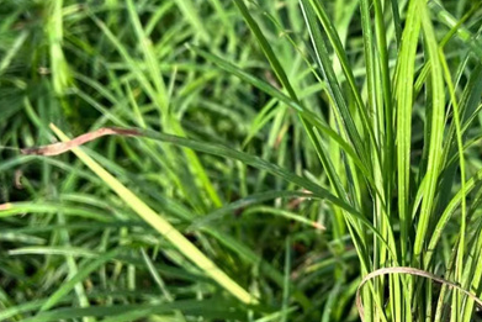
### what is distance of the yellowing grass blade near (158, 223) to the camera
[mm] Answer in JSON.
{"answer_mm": 500}

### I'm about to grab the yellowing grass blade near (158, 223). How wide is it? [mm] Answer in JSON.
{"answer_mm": 6}

